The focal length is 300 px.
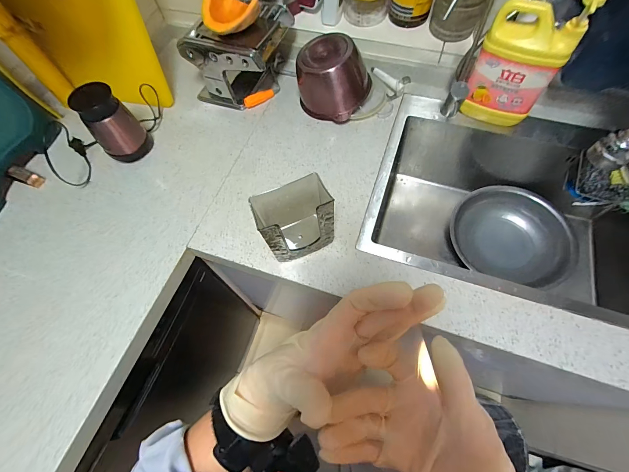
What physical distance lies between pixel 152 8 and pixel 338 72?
0.601 metres

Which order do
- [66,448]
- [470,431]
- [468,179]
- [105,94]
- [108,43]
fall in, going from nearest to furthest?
1. [470,431]
2. [66,448]
3. [105,94]
4. [108,43]
5. [468,179]

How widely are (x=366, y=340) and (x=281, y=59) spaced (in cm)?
84.0

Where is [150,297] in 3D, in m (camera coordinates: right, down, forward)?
(-0.301, 0.113, 0.548)

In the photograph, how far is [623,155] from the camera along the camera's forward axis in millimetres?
481

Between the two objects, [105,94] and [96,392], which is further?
[105,94]

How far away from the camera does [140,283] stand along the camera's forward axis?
1.850ft

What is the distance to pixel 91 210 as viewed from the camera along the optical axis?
64.1cm

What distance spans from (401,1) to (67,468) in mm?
1105

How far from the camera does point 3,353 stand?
53.2 cm

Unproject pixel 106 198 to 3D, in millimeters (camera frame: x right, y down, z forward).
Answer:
(-455, -83, 654)

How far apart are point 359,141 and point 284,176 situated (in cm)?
19.7

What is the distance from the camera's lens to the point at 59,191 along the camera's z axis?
655 millimetres

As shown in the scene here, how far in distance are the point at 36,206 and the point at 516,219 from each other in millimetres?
1164

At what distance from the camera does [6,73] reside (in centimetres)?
65.5

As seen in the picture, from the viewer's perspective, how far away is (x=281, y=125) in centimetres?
72.7

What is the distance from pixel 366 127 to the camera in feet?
2.335

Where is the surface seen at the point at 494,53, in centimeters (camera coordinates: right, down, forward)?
(35.3, -35.6, 58.4)

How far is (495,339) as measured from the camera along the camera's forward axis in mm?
486

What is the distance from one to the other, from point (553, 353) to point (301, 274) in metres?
0.427

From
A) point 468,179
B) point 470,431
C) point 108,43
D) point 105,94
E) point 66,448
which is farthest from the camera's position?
point 468,179

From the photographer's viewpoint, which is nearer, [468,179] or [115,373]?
[115,373]

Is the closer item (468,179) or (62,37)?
(62,37)
